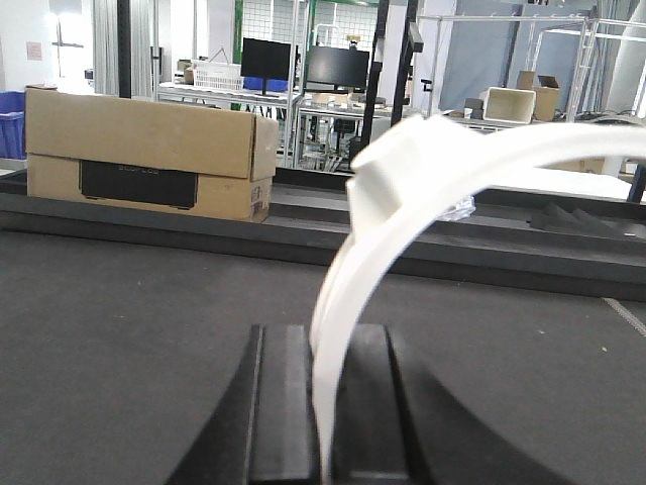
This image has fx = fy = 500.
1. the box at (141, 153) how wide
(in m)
0.217
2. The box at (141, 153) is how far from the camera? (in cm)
99.5
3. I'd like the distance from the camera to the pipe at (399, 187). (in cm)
9.8
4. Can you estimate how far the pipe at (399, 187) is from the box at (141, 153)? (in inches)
38.6
